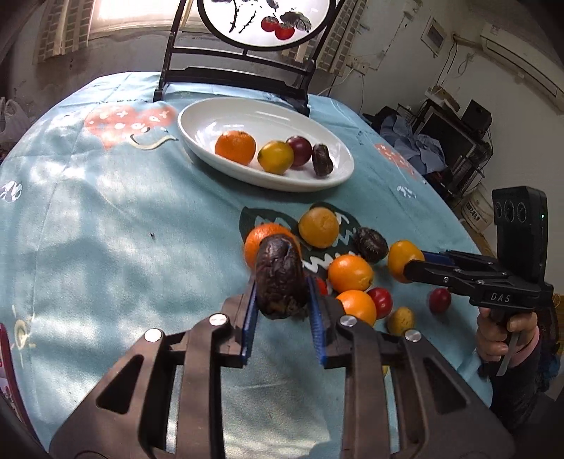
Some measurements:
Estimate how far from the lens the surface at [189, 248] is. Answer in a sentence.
The surface at [189, 248] sits 0.16 m from the camera.

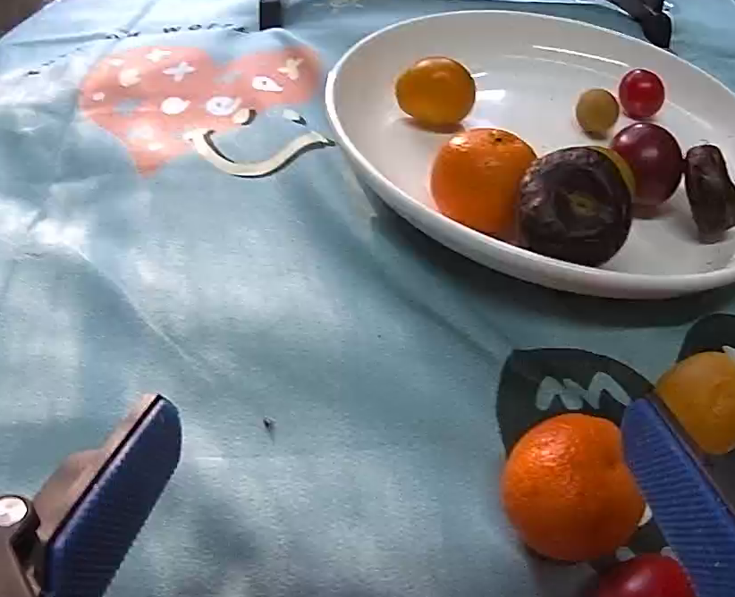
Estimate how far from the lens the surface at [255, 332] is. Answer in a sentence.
The surface at [255, 332] sits 0.20 m from the camera.

